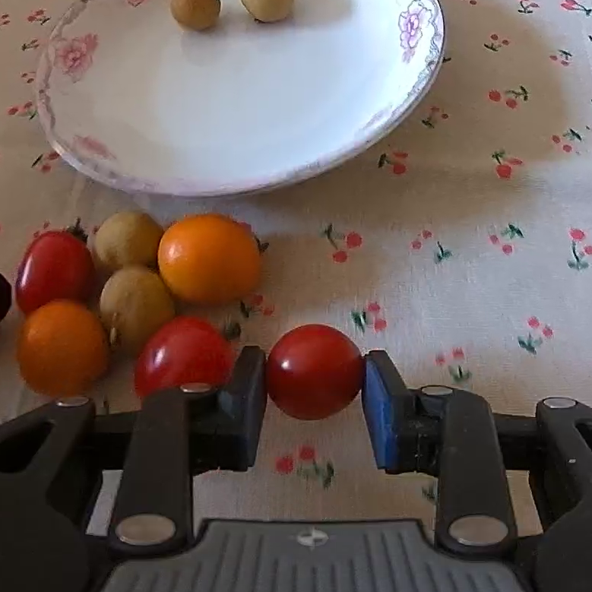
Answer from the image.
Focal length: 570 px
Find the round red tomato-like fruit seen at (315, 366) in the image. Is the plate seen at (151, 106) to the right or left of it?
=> Left.
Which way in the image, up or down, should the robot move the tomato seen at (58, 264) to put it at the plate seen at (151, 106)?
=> Up.
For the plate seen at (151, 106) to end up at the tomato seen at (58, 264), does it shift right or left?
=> Left.
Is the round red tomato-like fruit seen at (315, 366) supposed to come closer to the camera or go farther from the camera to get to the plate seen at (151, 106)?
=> Farther.
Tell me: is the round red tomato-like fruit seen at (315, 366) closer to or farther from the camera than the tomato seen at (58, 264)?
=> Closer.
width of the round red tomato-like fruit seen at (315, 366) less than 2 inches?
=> Yes.
